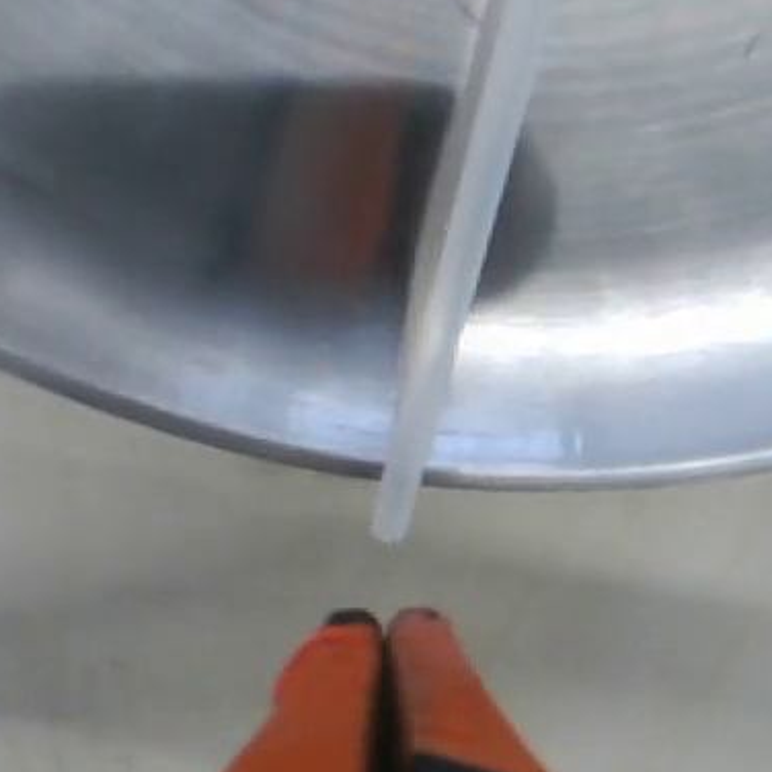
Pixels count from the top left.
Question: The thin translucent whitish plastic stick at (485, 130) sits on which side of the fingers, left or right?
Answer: Looks like right.

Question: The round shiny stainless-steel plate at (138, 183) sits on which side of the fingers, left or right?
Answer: Looks like left.

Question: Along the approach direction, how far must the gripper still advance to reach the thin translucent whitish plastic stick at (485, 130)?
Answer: 0.8 inches from the fingertips.

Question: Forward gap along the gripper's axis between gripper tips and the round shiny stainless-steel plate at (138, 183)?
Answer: I'd say 0.9 inches.

